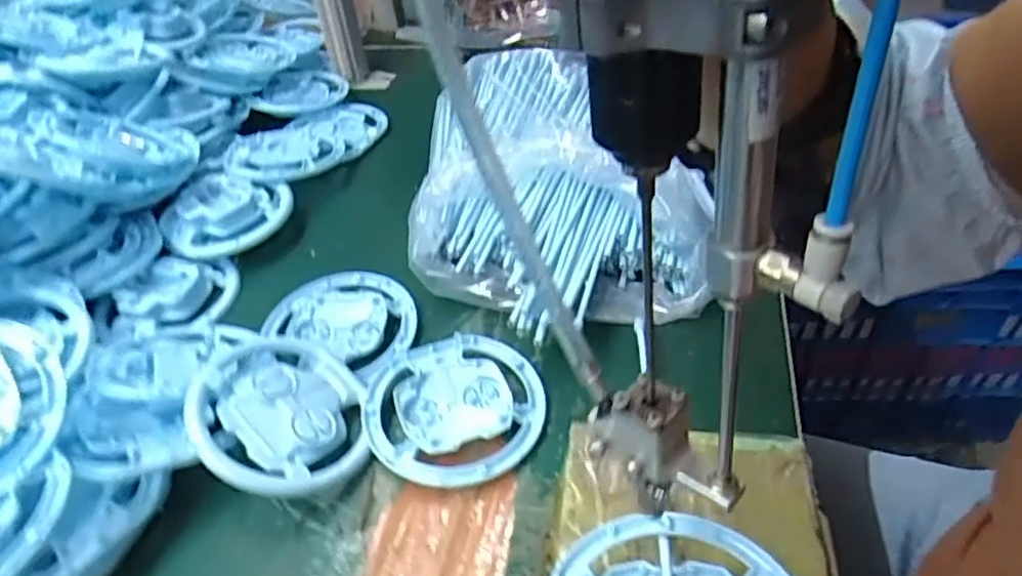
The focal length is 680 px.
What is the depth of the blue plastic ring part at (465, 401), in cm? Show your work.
Opposite edges: (360, 410), (547, 410)
Actual size ≈ 11.1 cm
Size in pixels = 547 - 360 = 187 px
Distance = focal length * actual size / size in pixels = 680 * 11.1 / 187 = 40.4 cm
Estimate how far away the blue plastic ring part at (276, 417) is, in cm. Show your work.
Opposite edges: (184, 399), (364, 399)
Actual size ≈ 10.3 cm
Size in pixels = 364 - 184 = 180 px
Distance = focal length * actual size / size in pixels = 680 * 10.3 / 180 = 38.9 cm
